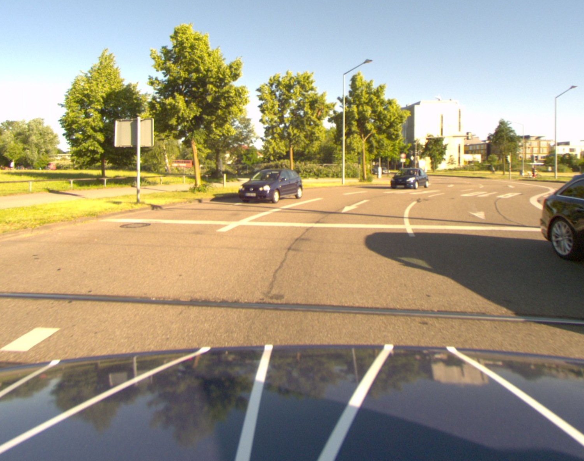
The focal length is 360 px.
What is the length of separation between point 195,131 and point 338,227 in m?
13.5

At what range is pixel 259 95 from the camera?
26772 mm

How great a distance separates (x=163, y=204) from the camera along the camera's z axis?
559 inches

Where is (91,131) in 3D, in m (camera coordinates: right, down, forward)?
(-12.15, -5.90, 20.05)

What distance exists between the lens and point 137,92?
22.3 metres

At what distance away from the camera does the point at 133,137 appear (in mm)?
13331

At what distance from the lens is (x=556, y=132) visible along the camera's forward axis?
1626 inches

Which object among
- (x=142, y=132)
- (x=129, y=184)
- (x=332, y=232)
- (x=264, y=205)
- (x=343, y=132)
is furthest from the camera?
(x=343, y=132)

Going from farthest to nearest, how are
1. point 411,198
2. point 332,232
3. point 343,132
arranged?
point 343,132 > point 411,198 > point 332,232

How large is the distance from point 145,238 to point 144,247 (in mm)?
870

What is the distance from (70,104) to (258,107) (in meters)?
13.5

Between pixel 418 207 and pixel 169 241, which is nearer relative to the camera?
pixel 169 241

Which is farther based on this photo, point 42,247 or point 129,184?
point 129,184

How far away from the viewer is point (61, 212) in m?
11.5

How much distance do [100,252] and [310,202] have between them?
12.5 meters

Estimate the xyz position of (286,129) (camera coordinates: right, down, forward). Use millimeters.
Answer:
(-494, -7988, 27139)

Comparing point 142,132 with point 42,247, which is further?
point 142,132

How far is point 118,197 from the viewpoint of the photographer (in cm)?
1760

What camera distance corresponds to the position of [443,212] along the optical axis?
46.7 ft

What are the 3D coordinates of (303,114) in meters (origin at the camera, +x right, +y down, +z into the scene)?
(0.83, -8.79, 25.96)

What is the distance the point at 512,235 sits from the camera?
31.6 ft

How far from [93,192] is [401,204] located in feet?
54.6

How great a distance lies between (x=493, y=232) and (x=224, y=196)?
1199 cm
